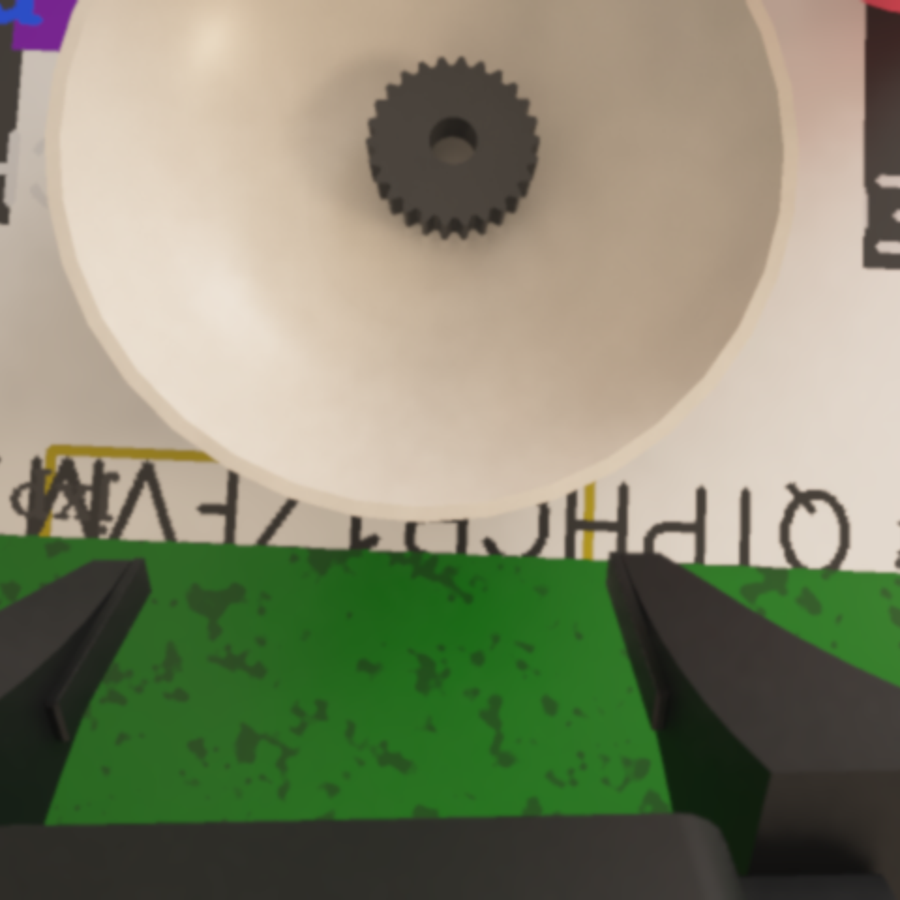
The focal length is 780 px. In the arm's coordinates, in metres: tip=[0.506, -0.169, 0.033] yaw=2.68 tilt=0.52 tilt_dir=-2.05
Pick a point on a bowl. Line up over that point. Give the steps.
Bowl: pixel (389, 321)
Where the gripper would land: (405, 539)
Error right in the picture ≈ -0.003 m
Error up in the picture ≈ 0.053 m
Picture right, in the arm's axes = (cos(yaw), sin(yaw)) = (cos(2.68), sin(2.68)) = (-0.895, 0.445)
Picture up, in the arm's axes = (-sin(yaw), cos(yaw)) = (-0.445, -0.895)
Move = error right × picture right + error up × picture up = -0.003 × (-0.895, 0.445) + 0.053 × (-0.445, -0.895) = (-0.021, -0.049) m
New position = tip + move = (0.506, -0.169) + (-0.021, -0.049) = (0.485, -0.218) m
Length of the move = √((-0.021)² + (-0.049)²) = 0.053 m
Lined up to begin with (within 0.02 m)? 0.053 ≥ 0.02, so no
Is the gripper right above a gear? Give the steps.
Gear: pixel (467, 119)
Where the gripper would land: (405, 539)
Error right in the picture ≈ 0.015 m
Error up in the picture ≈ 0.099 m
Picture right, in the arm's axes = (cos(yaw), sin(yaw)) = (cos(2.68), sin(2.68)) = (-0.895, 0.445)
Picture up, in the arm's axes = (-sin(yaw), cos(yaw)) = (-0.445, -0.895)
Move = error right × picture right + error up × picture up = 0.015 × (-0.895, 0.445) + 0.099 × (-0.445, -0.895) = (-0.057, -0.082) m
New position = tip + move = (0.506, -0.169) + (-0.057, -0.082) = (0.449, -0.251) m
Length of the move = √((-0.057)² + (-0.082)²) = 0.100 m
Lined up (within 0.02 m)? 0.100 ≥ 0.02, so no
